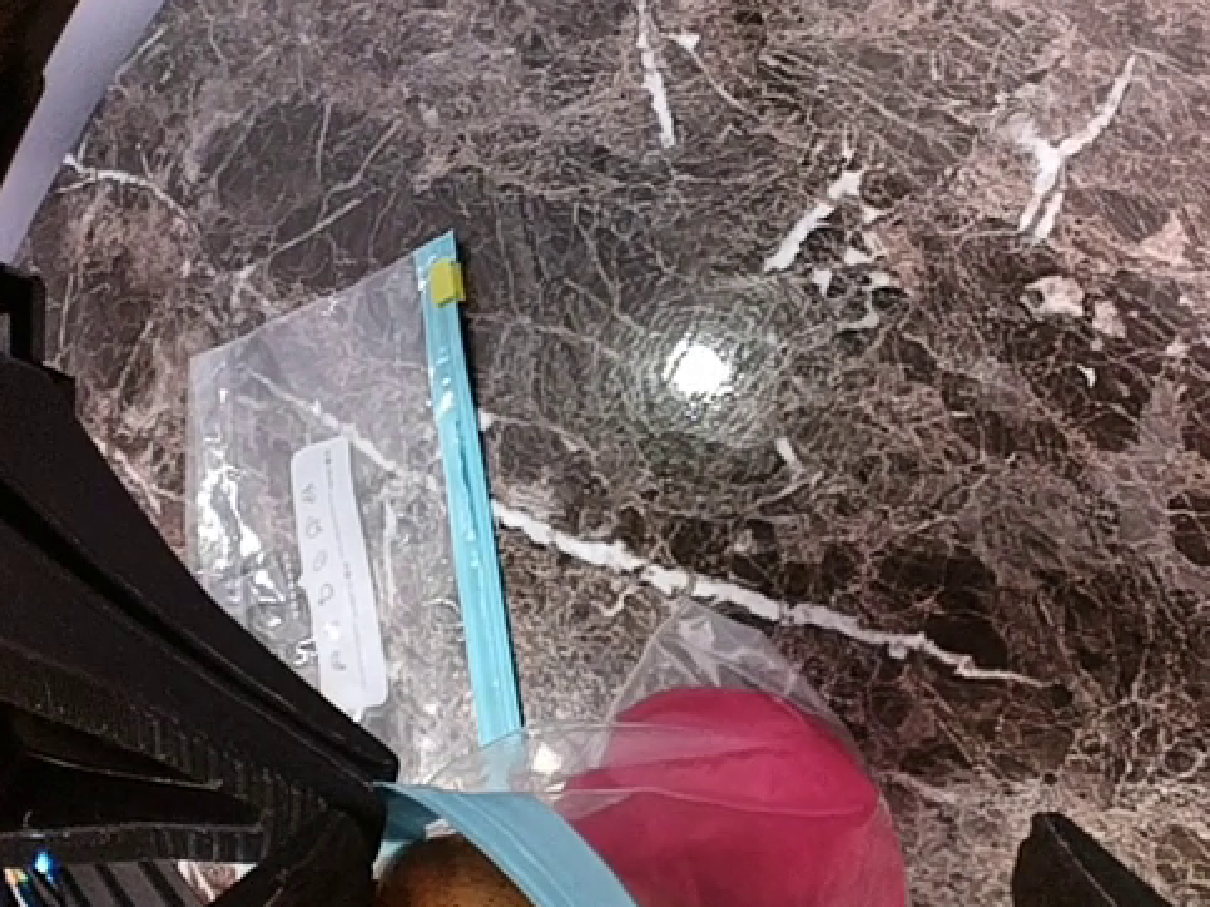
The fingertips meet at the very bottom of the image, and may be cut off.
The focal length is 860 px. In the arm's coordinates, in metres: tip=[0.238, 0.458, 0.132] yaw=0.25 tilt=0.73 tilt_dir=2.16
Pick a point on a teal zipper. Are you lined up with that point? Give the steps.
Teal zipper: at (494, 677)
Where the gripper would land if lowered straight down: (832, 751)
Gap right in the picture: about -0.097 m
Gap up in the picture: about 0.017 m
Picture right, in the arm's axes = (cos(yaw), sin(yaw)) = (cos(0.25), sin(0.25)) = (0.969, 0.247)
Picture up, in the arm's axes = (-sin(yaw), cos(yaw)) = (-0.247, 0.969)
Move = gap right * picture right + gap up * picture up = -0.097 * (0.969, 0.247) + 0.017 * (-0.247, 0.969) = (-0.098, -0.007) m
New position = tip + move = (0.238, 0.458) + (-0.098, -0.007) = (0.140, 0.451) m
Distance to move = sqrt((-0.098)^2 + (-0.007)^2) = 0.098 m
Lined up (within 0.02 m)? 0.098 >= 0.02, so no
